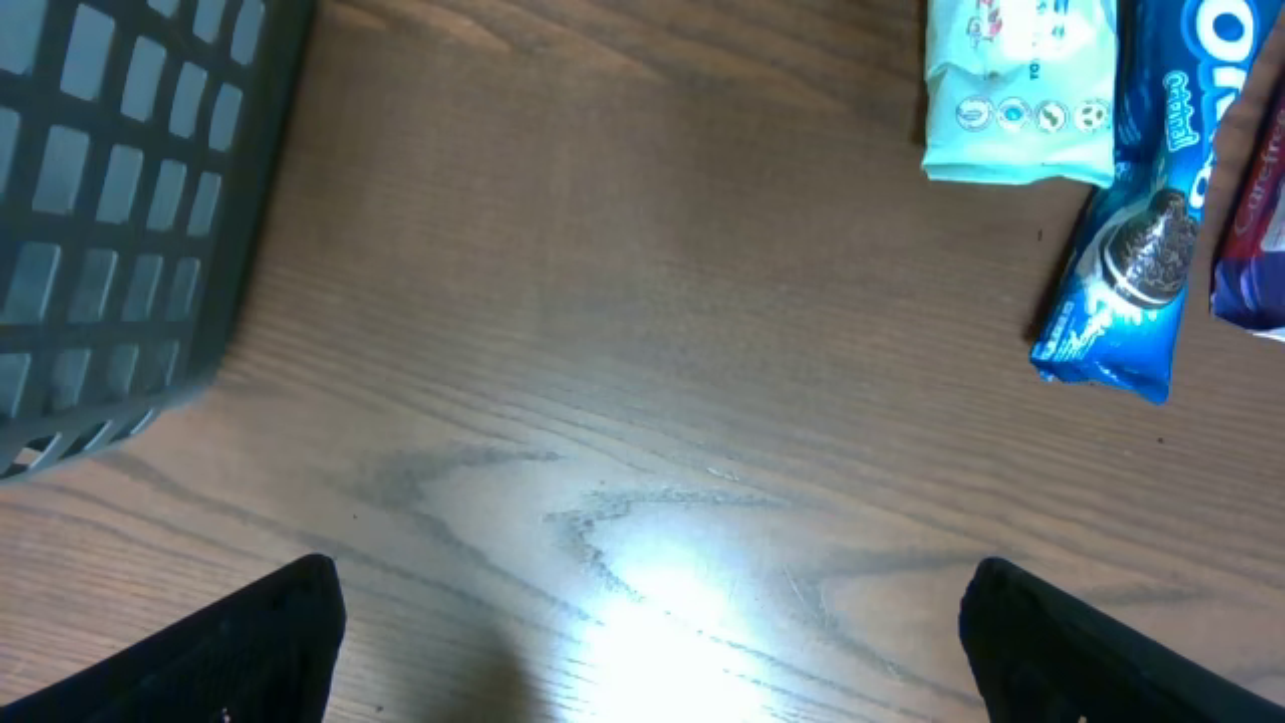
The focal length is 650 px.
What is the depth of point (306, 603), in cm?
9.1
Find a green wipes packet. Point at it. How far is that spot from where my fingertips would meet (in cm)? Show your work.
Where the fingertips would meet: at (640, 593), depth ~ 9.5 cm
Green wipes packet: at (1018, 63), depth ~ 26.2 cm
Forward = object depth - fingertip depth = 26.2 - 9.5 = 16.7 cm
Right of the fingertips ~ 15.2 cm
Down from the fingertips ~ -15.5 cm
Total distance = sqrt(forward**2 + right**2 + down**2) = sqrt(16.7**2 + 15.2**2 + (-15.5)**2) = 27.4 cm
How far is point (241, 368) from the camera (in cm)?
31.9
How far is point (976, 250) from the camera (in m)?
0.29
